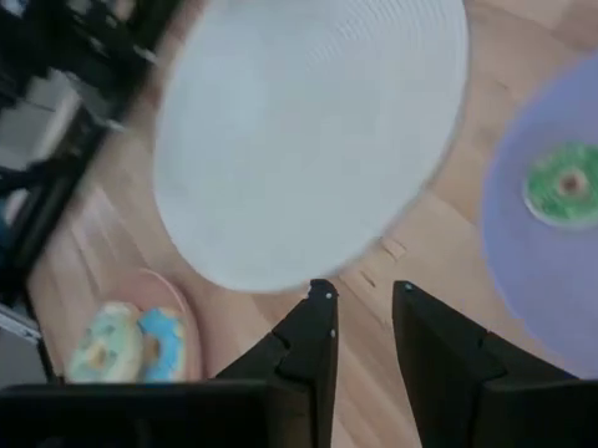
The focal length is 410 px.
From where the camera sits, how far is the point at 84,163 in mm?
599

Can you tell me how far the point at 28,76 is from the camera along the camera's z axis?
34.1 centimetres

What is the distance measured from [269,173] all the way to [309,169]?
0.152 feet

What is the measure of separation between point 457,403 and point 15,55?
409mm

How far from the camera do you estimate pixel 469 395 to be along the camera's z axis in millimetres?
60

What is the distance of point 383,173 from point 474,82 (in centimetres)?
9.2

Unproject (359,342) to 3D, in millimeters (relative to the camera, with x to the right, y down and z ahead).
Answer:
(46, 90, 303)

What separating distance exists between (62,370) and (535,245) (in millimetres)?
585

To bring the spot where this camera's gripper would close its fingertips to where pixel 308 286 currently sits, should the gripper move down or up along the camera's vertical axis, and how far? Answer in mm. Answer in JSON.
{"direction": "down", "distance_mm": 33}

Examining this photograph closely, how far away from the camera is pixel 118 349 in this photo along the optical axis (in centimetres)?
37.3

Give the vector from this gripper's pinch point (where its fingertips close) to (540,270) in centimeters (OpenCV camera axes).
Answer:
(12.6, 0.8, 12.2)

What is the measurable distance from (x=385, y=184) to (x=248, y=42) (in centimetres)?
24.0

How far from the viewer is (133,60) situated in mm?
543

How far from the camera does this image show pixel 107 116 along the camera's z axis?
0.554 m

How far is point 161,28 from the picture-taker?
0.548m

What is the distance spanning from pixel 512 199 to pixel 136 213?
1.404 feet

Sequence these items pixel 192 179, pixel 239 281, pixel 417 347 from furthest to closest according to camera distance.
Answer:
pixel 192 179, pixel 239 281, pixel 417 347

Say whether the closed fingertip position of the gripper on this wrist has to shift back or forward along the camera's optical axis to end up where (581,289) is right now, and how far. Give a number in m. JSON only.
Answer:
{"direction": "forward", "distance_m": 0.109}

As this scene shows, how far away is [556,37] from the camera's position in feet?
0.834

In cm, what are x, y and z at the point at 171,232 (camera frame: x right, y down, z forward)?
(-14.1, 0.9, 45.9)

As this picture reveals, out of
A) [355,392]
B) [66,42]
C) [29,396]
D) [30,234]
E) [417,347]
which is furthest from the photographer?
[30,234]

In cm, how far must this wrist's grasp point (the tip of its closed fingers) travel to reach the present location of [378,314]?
20.0

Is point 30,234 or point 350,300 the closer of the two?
point 350,300

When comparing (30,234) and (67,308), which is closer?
(67,308)

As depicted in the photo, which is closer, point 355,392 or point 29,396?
point 29,396

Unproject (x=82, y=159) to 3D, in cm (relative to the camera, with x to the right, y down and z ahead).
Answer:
(-30.8, -9.2, 59.6)

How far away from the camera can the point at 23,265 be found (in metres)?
0.652
